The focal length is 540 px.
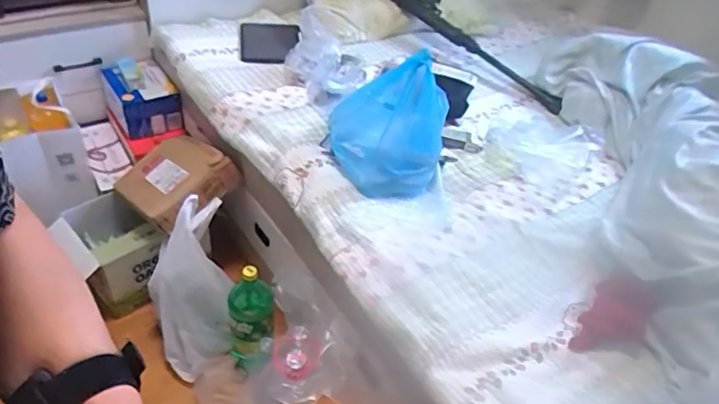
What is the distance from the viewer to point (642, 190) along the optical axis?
1.072 m

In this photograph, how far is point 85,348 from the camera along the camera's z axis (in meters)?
0.303

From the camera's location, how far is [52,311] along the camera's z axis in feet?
0.992

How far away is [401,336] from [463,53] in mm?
833

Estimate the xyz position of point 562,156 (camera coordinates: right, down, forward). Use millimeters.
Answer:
(436, -98, 1168)

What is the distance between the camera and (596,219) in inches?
46.13

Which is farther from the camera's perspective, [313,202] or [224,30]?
[224,30]

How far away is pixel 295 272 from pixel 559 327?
1.961 ft

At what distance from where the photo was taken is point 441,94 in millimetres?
1140

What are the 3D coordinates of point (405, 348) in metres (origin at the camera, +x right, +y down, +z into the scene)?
(0.079, 0.251, 0.932)

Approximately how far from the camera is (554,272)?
1054 millimetres

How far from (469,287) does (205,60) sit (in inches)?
38.14

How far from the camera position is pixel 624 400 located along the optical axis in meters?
0.862

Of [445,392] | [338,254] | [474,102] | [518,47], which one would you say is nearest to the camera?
[445,392]

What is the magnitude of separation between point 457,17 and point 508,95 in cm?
28.3

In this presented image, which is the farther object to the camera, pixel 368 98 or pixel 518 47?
pixel 518 47

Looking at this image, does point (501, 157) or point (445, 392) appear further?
point (501, 157)

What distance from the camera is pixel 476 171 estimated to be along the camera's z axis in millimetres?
1224

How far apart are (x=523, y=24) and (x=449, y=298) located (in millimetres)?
885

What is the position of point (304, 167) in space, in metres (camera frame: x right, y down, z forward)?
(-0.121, -0.074, 1.185)

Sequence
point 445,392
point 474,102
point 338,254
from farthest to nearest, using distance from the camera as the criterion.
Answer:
point 474,102 > point 338,254 > point 445,392

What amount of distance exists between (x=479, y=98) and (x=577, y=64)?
261 mm

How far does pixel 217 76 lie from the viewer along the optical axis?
4.763 feet
